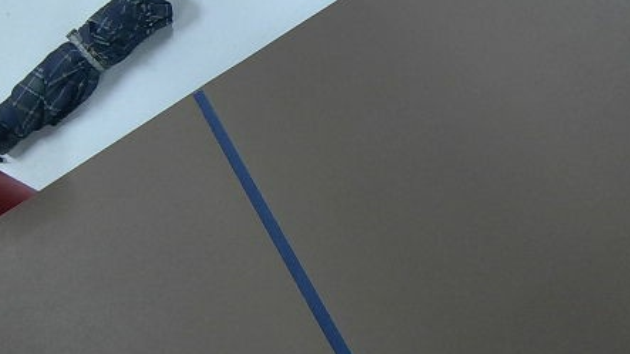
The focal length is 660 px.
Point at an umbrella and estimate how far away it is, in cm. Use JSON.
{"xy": [63, 80], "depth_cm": 71.9}
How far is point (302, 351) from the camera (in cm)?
48.2
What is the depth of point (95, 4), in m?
0.808
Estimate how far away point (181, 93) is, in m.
0.728
